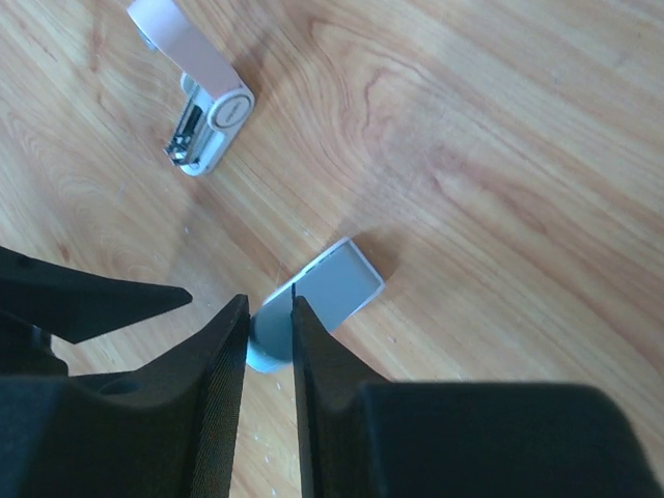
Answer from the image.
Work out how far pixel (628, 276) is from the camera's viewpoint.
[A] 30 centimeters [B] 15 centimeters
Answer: [B] 15 centimeters
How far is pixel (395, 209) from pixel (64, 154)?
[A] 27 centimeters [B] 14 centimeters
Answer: [A] 27 centimeters
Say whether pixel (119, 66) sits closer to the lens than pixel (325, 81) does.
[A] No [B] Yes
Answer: [A] No
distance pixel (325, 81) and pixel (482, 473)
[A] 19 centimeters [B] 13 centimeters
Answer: [A] 19 centimeters
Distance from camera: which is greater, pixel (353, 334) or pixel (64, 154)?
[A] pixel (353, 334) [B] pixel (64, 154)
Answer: [B] pixel (64, 154)
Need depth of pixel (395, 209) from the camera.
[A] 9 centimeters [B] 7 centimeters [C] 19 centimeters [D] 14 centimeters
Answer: [C] 19 centimeters
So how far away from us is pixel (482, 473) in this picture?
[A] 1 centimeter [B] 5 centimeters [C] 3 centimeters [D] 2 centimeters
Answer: [C] 3 centimeters
